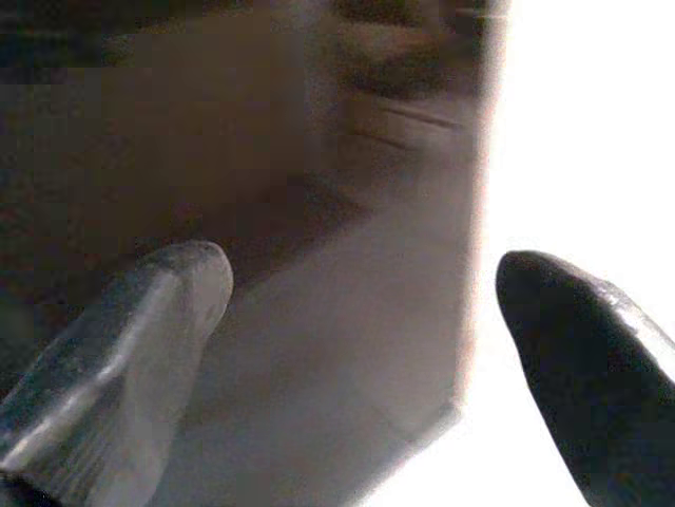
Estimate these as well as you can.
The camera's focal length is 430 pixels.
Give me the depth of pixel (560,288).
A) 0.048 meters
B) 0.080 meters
B
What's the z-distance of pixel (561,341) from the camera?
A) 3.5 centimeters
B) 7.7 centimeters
B
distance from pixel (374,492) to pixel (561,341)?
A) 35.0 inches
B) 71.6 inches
A
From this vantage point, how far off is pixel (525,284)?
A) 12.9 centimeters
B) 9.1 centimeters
B
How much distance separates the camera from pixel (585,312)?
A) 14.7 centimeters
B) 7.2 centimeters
B
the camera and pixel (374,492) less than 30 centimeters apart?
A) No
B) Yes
A
